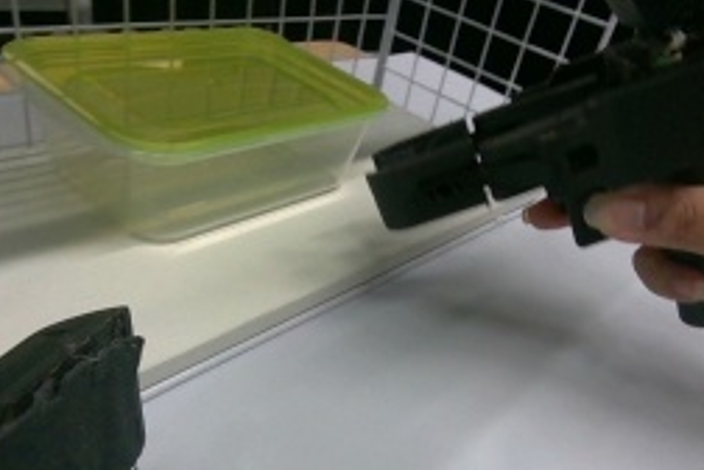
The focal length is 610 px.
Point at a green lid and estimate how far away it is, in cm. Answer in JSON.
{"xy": [191, 85], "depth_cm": 32.4}
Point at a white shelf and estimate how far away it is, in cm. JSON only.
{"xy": [247, 278], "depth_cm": 24.9}
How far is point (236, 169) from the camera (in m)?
0.256
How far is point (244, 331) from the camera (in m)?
0.231
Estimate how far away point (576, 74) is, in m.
0.237
